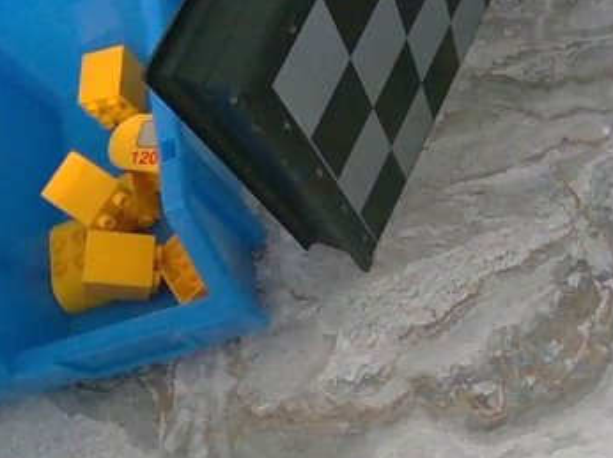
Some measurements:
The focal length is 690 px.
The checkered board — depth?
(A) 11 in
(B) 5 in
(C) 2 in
A
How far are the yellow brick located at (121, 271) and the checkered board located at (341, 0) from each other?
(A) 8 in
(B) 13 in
A
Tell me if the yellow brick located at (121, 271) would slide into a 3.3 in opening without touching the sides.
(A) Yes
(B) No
A
